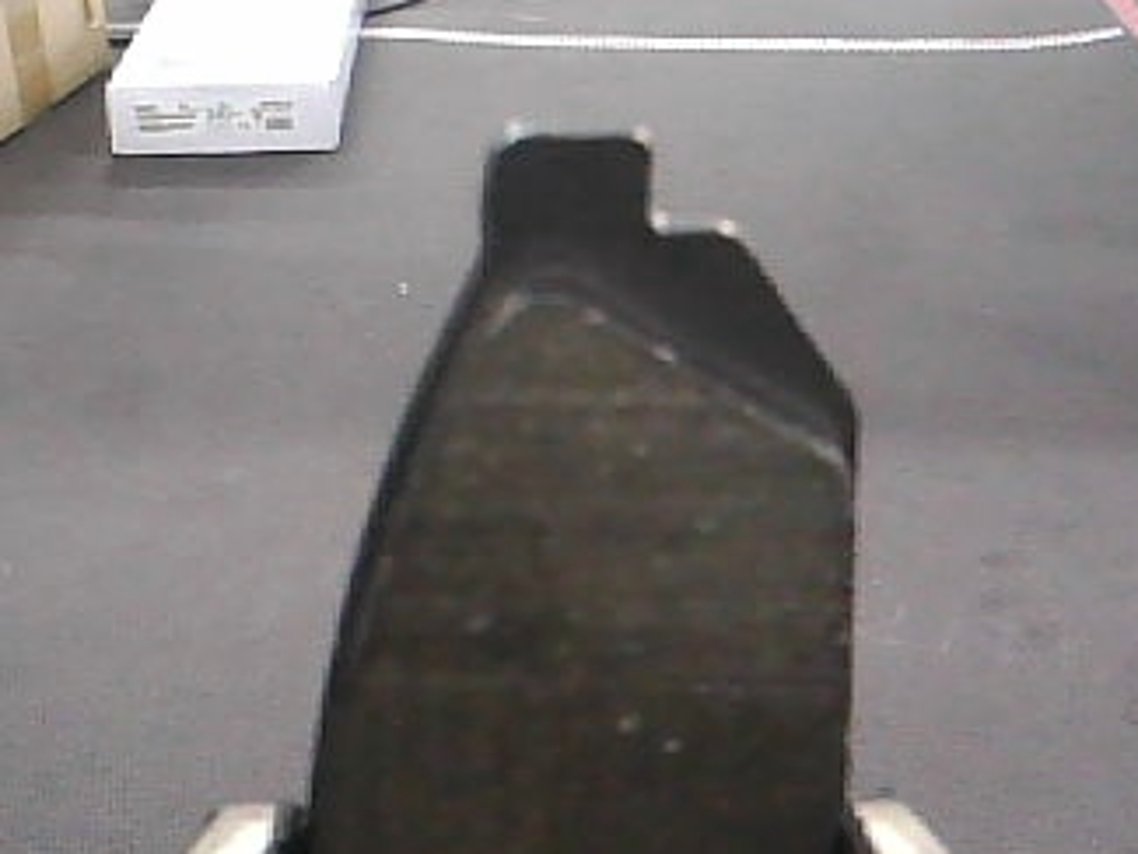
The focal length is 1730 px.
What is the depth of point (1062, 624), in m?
0.613
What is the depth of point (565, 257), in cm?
11.7
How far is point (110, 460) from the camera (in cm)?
72.9
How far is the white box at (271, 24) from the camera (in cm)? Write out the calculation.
Real size ≈ 14.4 cm
Opposite edges: (141, 24), (358, 24)
Size in pixels = 358 - 141 = 217 px
Depth = focal length · real size / size in pixels = 1730 · 14.4 / 217 = 114.8 cm
